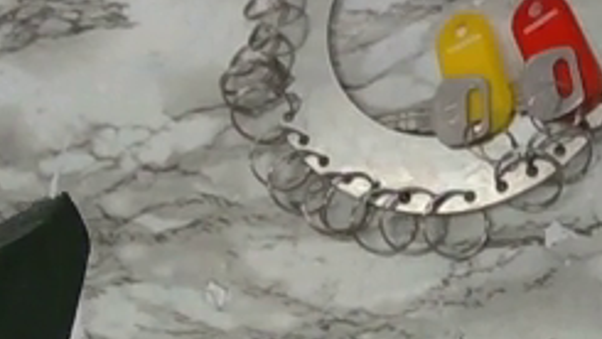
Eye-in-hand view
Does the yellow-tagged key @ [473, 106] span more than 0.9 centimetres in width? yes
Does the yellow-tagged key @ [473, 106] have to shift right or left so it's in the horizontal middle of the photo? left
